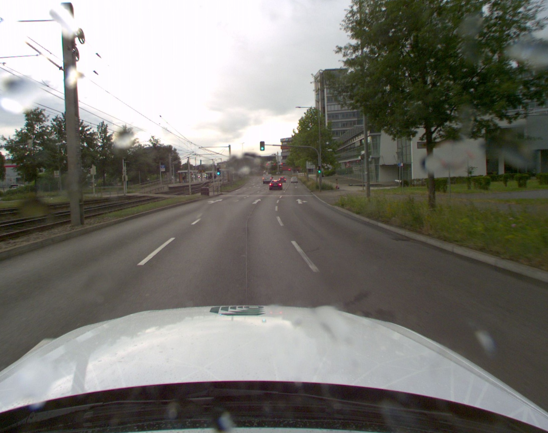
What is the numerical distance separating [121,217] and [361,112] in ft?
34.2

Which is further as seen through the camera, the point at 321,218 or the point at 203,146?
the point at 203,146

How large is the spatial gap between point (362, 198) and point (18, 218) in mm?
16175

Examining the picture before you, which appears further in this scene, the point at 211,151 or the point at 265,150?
the point at 211,151

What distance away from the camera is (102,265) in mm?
5979

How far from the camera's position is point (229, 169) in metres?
65.9

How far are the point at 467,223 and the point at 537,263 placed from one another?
8.27 feet

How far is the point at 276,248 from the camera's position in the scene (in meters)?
7.82

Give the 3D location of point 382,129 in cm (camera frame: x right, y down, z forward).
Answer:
(364, -298, 1159)

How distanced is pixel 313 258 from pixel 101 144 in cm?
6319

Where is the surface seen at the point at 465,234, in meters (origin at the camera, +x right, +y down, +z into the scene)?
(4.14, 0.34, 7.98)

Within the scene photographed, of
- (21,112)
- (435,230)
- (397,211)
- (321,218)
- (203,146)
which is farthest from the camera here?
(203,146)

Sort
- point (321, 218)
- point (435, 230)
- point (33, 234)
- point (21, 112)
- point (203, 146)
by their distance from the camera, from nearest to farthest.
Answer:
point (435, 230)
point (33, 234)
point (321, 218)
point (21, 112)
point (203, 146)

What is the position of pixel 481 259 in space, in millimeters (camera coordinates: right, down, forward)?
(3840, 746, 6891)

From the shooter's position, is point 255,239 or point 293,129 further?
point 293,129

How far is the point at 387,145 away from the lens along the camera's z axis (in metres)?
53.8

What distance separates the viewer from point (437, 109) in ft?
32.2

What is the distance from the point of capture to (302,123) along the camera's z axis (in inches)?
1908

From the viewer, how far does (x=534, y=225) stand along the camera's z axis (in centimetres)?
704

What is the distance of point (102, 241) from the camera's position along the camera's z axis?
8330 mm

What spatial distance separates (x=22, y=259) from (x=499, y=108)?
1119 cm

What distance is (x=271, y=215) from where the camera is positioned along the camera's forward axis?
15.4 m

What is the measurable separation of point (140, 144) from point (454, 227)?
2952 inches
